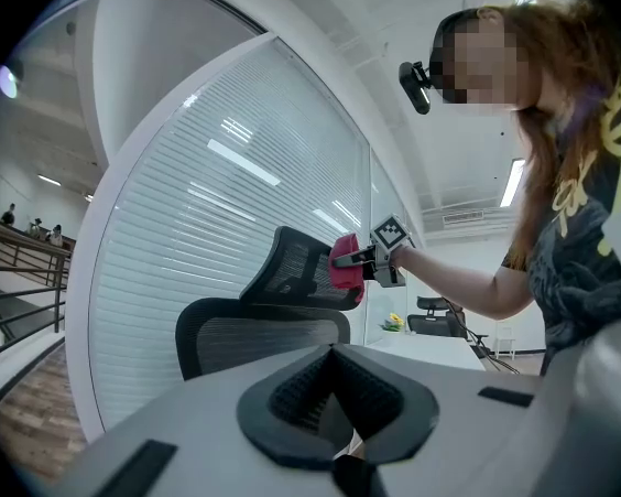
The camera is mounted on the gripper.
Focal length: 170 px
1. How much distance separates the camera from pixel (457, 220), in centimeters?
I'd say 282.2 centimeters.
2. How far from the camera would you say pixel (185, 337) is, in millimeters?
The depth is 234 millimeters.
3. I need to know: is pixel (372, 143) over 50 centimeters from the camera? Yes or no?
Yes
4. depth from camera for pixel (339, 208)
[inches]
It's 34.0 inches away.
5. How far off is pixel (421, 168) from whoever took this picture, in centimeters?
It's 244.3 centimeters away.
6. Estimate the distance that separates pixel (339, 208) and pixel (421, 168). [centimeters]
roughly 269.6 centimeters
